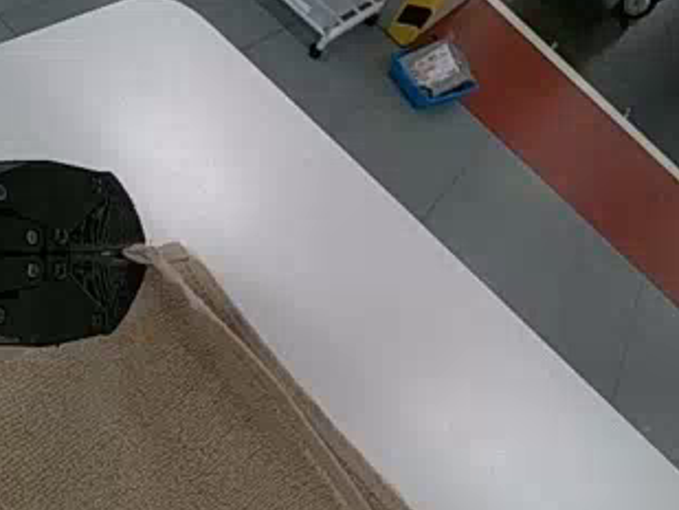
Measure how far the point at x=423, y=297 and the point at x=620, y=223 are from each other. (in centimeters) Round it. roughly 207 centimeters
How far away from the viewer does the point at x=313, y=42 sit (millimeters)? roughly 1640 millimeters
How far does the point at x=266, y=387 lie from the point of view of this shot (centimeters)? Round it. roughly 25 centimeters
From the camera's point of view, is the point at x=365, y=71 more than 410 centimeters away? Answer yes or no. no
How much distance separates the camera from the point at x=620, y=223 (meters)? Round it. roughly 2.06 meters
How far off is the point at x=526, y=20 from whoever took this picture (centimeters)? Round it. roughly 256 centimeters
